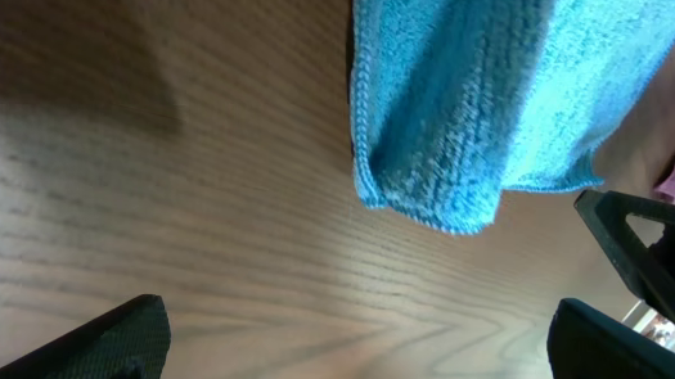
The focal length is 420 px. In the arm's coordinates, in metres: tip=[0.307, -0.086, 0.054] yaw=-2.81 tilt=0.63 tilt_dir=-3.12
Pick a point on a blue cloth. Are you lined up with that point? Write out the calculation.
Blue cloth: pixel (518, 31)
Where the gripper would land if it went straight down: (238, 174)
Gap right in the image ≈ 0.074 m
Gap up in the image ≈ 0.046 m
Image right, in the arm's axes = (cos(yaw), sin(yaw)) = (cos(-2.81), sin(-2.81)) = (-0.946, -0.326)
Image up, in the arm's axes = (-sin(yaw), cos(yaw)) = (0.326, -0.946)
Move = gap right · image right + gap up · image up = 0.074 · (-0.946, -0.326) + 0.046 · (0.326, -0.946) = (-0.055, -0.068) m
New position = tip + move = (0.307, -0.086) + (-0.055, -0.068) = (0.252, -0.154) m
Distance to move = √((-0.055)² + (-0.068)²) = 0.087 m
Lined up (within 0.02 m)? 0.087 ≥ 0.02, so no
